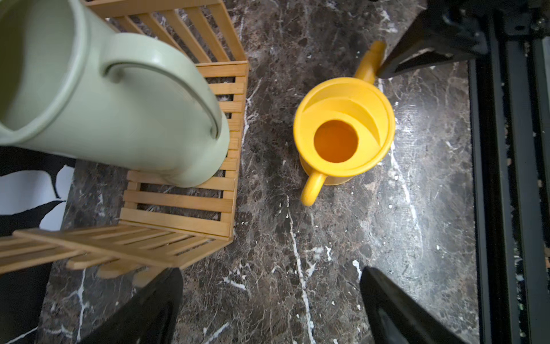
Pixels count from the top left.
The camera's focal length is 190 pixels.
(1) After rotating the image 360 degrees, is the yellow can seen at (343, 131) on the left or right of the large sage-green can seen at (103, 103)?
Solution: right
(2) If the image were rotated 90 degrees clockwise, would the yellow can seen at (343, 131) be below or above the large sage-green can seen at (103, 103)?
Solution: below
